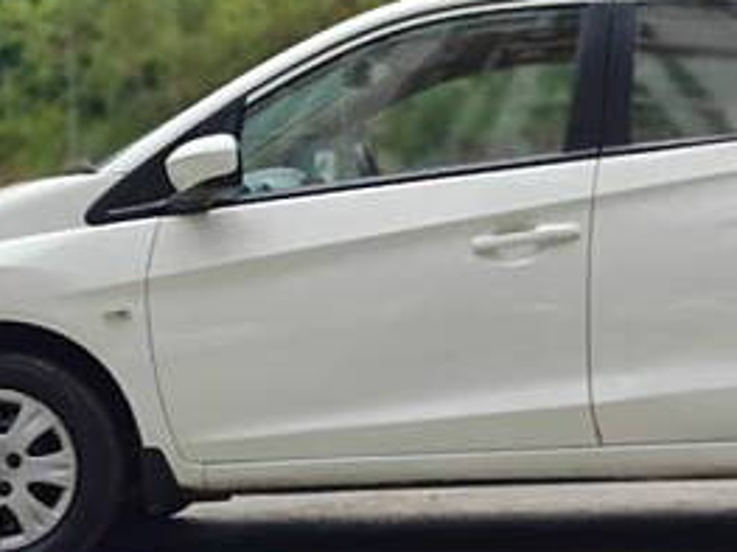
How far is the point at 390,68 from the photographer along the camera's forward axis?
788 centimetres

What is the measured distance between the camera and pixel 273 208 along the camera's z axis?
25.3 feet

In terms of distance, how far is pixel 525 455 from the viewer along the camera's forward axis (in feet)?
25.1

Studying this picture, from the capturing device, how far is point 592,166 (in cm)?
762

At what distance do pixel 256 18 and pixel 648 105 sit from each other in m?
49.4

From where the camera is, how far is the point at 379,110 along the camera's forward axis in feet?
25.7

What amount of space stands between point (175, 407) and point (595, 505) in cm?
204

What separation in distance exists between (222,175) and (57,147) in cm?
5180

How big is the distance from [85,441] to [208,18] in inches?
1951

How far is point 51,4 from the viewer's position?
5717 cm

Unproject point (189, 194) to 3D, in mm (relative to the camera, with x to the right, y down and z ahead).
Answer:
(-525, -238, 7714)

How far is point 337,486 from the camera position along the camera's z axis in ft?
25.4

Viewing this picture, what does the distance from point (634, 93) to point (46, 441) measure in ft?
6.61

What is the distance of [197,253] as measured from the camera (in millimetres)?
7686

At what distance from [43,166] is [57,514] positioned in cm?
5131

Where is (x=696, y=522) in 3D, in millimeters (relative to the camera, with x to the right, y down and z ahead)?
(1094, 824, 8674)

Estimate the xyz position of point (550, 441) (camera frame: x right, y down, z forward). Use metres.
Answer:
(0.53, 0.48, 7.64)

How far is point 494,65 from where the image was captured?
796 centimetres
